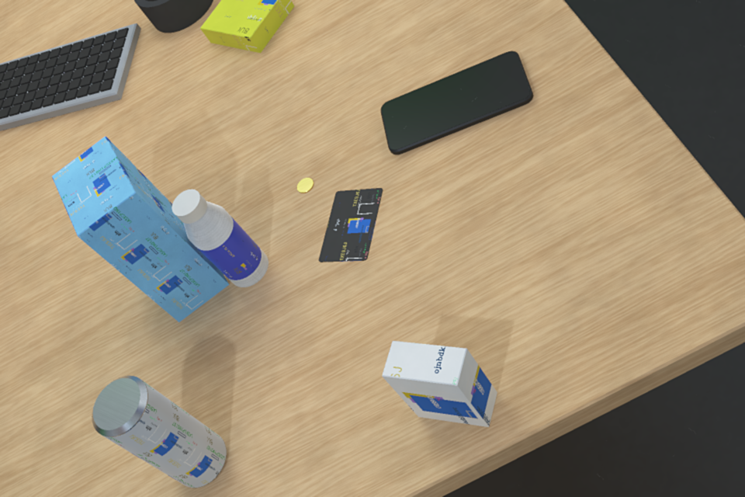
How far is it from the phone located at (455, 102) over to the can located at (158, 432)? Tell me briefly.
=> Around 0.44 meters, point to point.
Could you estimate how far the can located at (158, 432) is from the camera? Tell me briefly.
=> 0.74 meters.
How far away from the viewer does the phone located at (455, 102) sit? Tell me briefly.
=> Somewhere near 0.94 meters.
In this image, is the box located at (136, 230) over 0.44 meters away from the camera? Answer yes or no.
=> yes
